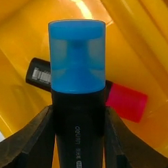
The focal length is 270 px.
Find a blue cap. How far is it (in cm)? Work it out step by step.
Pixel: (77, 56)
Opposite edges: (77, 20), (77, 93)
Apparent size = 93 - 20 = 73 px
Real size ≈ 3.3 cm
Distance = focal length * real size / apparent size = 270 * 3.3 / 73 = 12.2 cm
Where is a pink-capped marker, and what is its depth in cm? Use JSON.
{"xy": [125, 102], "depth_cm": 22.4}
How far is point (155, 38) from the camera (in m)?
0.161
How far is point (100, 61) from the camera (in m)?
0.125
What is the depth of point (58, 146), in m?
0.142
